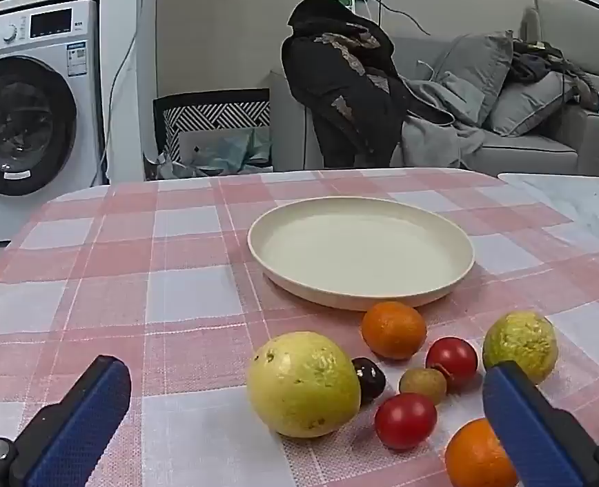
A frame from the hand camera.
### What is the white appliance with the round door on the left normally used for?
It is normally used for washing clothes.

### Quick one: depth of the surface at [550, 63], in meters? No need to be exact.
Approx. 1.6 m.

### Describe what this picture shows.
Several round fruits and a shallow cream plate sit on a table with a pink and white checked cloth, with a gripper's fingers in front and a grey sofa and a washing machine behind.

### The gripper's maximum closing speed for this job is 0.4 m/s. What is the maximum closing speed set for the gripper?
0.4 m/s

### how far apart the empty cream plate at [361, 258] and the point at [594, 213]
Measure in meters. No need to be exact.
Approx. 0.8 m.

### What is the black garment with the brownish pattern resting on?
The black garment is draped over the grey sofa.

